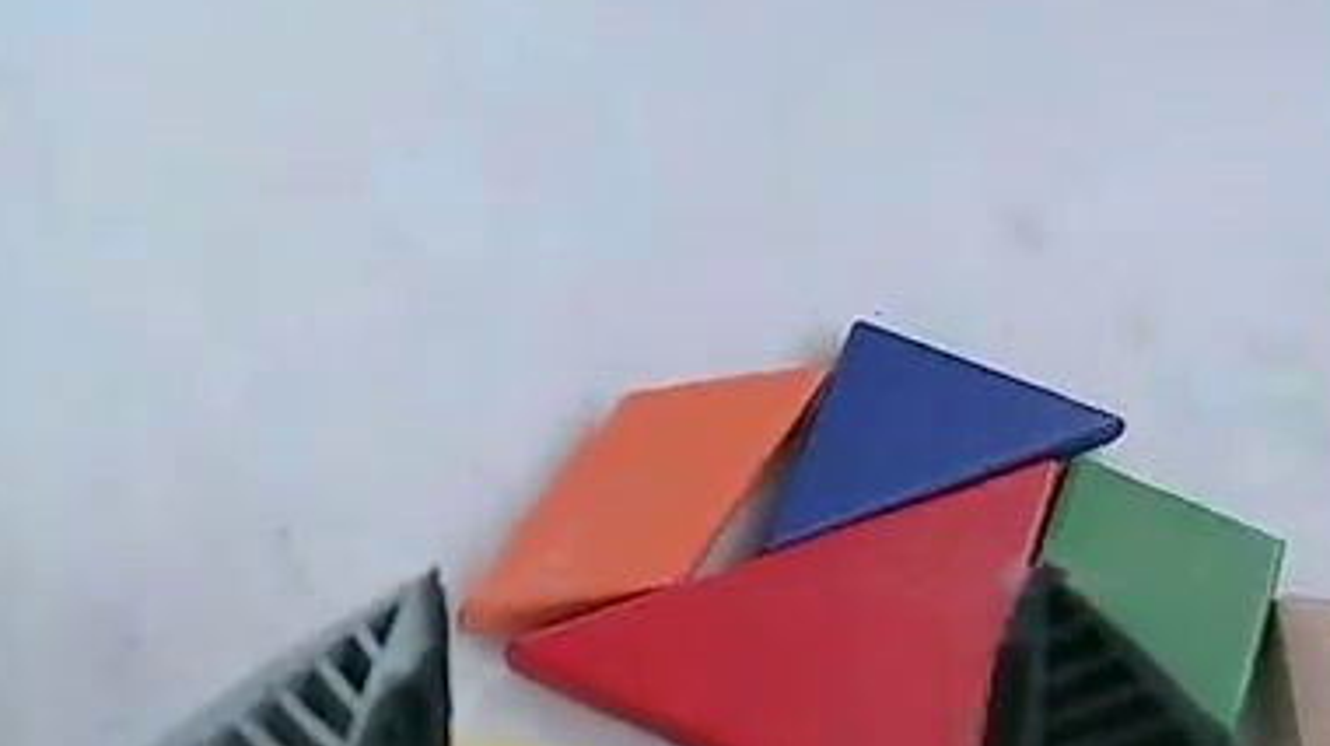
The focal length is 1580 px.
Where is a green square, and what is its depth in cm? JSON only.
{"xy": [1174, 569], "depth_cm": 22.7}
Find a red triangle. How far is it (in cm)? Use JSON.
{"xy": [824, 667], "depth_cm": 22.0}
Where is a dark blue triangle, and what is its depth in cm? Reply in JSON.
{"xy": [915, 422], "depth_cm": 23.9}
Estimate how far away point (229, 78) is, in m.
0.285
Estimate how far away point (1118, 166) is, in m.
0.275
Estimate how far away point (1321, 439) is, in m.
0.248
